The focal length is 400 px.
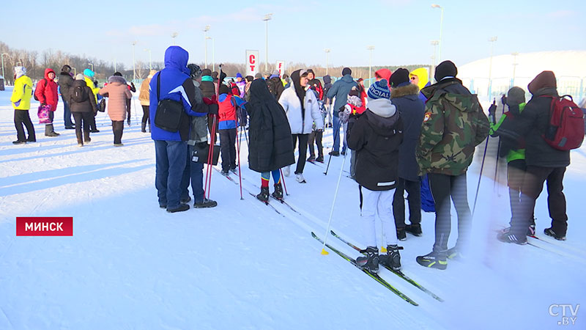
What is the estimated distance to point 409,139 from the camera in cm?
425

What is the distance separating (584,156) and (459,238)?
804cm

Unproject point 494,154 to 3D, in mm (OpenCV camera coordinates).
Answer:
(2402, -126, 4801)

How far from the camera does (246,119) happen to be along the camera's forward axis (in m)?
13.9

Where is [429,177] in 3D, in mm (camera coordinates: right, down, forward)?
(1253, 111, 3697)

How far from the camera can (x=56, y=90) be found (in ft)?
36.6

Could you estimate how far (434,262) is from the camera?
12.0 ft

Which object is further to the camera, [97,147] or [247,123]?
[247,123]

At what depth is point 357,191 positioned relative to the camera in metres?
6.36

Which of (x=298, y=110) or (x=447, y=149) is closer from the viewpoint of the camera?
(x=447, y=149)

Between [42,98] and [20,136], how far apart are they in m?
1.33

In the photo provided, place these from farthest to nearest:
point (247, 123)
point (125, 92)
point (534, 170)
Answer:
point (247, 123) → point (125, 92) → point (534, 170)

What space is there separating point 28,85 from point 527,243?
1068 cm

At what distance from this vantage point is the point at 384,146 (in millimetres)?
3451

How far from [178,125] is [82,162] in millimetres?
4460

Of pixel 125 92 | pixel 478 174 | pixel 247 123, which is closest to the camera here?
pixel 478 174

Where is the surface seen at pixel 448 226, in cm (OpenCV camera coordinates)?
(140, 55, 363)

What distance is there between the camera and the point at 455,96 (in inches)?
135

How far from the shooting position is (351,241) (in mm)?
4324

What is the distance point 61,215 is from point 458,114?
4621mm

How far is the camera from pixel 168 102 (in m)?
4.78

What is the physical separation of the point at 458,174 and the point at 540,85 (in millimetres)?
1461

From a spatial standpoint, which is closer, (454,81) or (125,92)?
(454,81)
